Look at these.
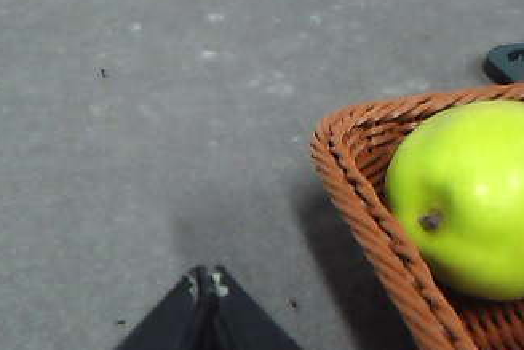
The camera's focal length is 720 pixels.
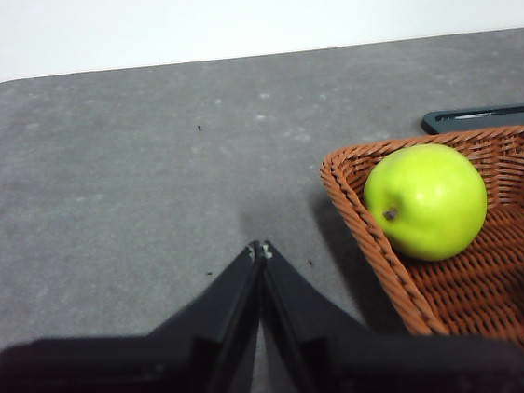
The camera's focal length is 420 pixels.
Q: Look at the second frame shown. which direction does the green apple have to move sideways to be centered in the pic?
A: left
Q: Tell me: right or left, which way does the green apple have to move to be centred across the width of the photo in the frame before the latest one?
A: left
